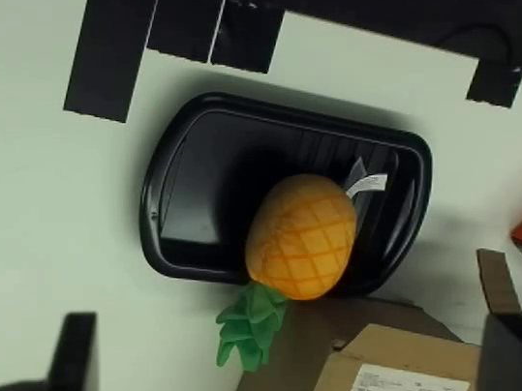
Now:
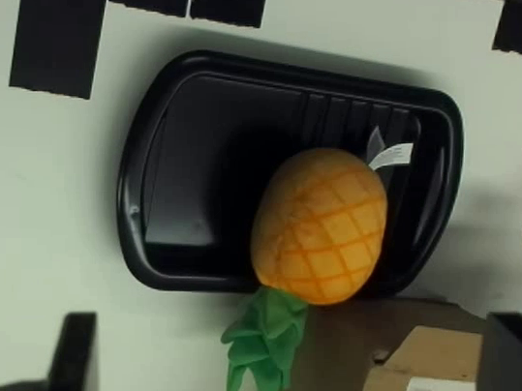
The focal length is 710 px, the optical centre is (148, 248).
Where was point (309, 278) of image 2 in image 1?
[288, 278]
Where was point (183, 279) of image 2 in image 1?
[189, 270]
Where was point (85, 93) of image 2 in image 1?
[122, 118]
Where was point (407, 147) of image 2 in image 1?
[382, 177]
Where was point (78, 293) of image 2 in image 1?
[105, 274]
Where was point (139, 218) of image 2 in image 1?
[158, 219]
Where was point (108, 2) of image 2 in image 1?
[146, 49]
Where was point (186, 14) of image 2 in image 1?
[207, 60]
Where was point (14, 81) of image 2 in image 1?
[66, 106]
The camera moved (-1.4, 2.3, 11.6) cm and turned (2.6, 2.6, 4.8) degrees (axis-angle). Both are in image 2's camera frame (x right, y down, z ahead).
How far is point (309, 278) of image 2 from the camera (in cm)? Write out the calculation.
Same point in image 1: (288, 278)
Lens distortion: small
With the camera's turn undone = (288, 278) rotated by (-2.6, -2.6, -4.8) degrees = (258, 300)
Shift in x = 258 - 309 = -51 px
Pixels from centre = 258 - 148 = 110 px
Depth = (focal length · move right - pixels from centre · move ahead) / shift = (710 · (-1.4) - 110 · 11.6) / (-51) = (-994 - 1276) / (-51) = -2270 / (-51) = 44.5 cm
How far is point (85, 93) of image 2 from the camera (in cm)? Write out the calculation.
Same point in image 1: (122, 118)
Lens distortion: small
With the camera's turn undone = (122, 118) rotated by (-2.6, -2.6, -4.8) degrees = (81, 155)
Shift in y = 155 - 93 = 62 px
Pixels from centre = 155 - 248 = -93 px
Depth = (focal length · move down - pixels from centre · move ahead) / shift = (710 · 2.3 - (-93) · 11.6) / 62 = (1633 - (-1078.8)) / 62 = 2711.8 / 62 = 43.7 cm
